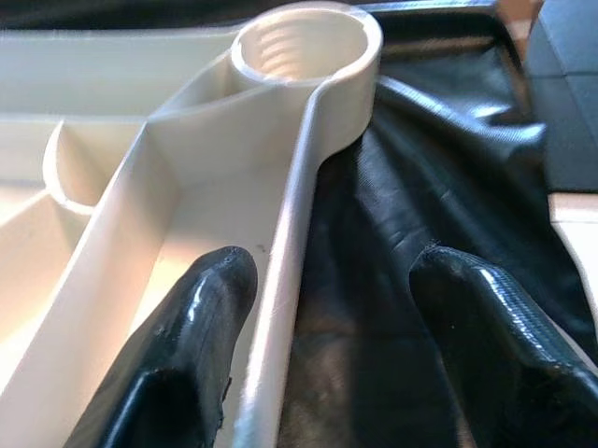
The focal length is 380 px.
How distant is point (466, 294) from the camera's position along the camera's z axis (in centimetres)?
7.6

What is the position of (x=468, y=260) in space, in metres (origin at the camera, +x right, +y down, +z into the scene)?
(0.035, 0.008, 0.081)

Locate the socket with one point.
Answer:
[305, 42]

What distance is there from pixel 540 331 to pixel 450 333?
22mm

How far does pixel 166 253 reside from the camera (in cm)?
14.5

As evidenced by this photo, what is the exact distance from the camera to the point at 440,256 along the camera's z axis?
90 millimetres

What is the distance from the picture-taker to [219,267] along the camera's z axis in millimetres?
83

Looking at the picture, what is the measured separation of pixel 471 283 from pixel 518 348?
0.02 meters

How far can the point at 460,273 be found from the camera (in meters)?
0.08

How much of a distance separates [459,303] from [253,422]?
4.6 cm

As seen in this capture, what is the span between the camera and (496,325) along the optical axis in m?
0.07

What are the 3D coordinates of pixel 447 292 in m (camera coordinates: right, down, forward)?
(0.032, 0.015, 0.084)

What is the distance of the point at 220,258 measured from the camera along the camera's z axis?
89mm

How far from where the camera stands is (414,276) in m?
0.10
